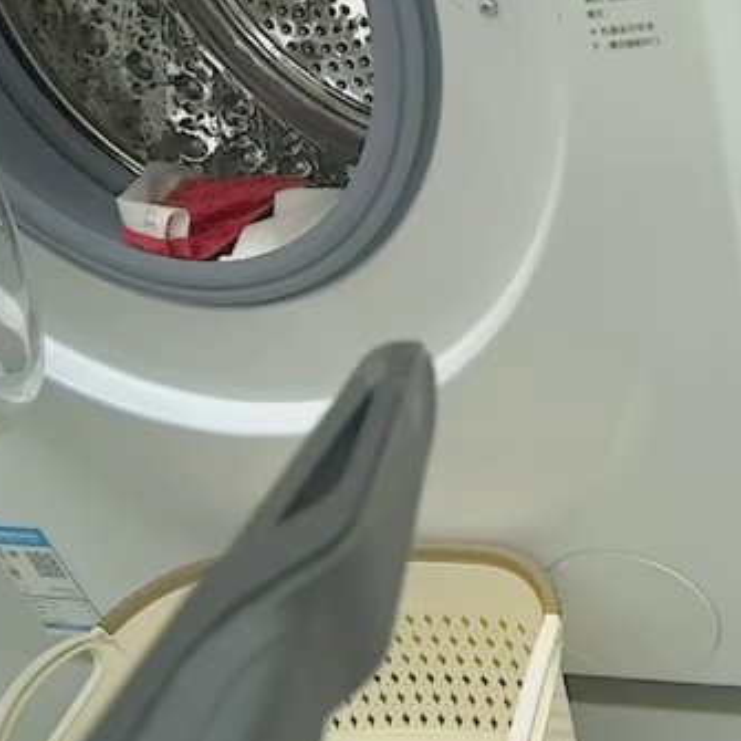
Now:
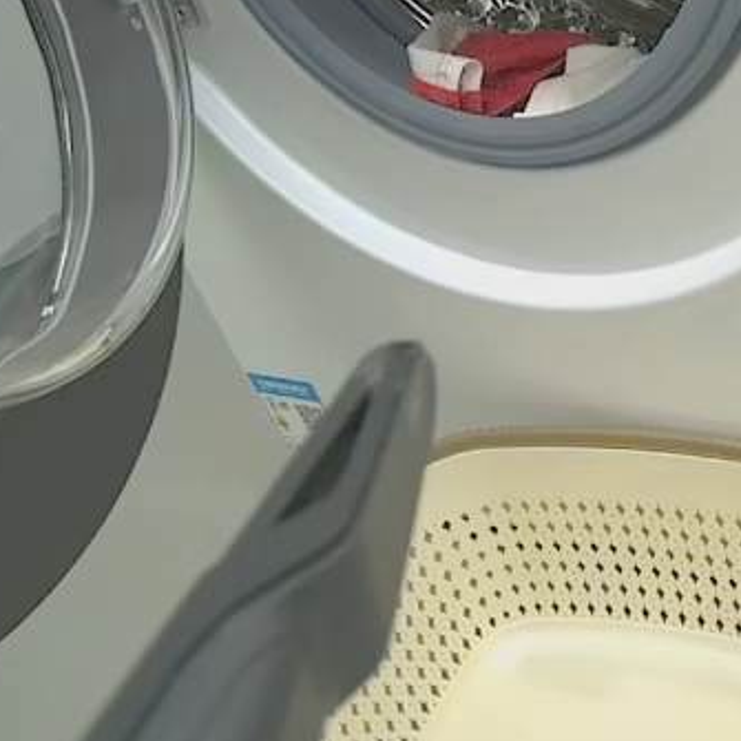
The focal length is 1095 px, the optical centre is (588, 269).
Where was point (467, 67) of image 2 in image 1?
[174, 216]
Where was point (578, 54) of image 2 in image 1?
[285, 196]
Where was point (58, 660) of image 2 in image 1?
out of view
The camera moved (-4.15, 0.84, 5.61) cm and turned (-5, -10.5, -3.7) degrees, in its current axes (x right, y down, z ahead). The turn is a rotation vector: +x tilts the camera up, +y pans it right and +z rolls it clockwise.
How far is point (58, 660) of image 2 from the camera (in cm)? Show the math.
Same point in image 1: out of view, so can't triangulate
Estimated depth: about 69.4 cm
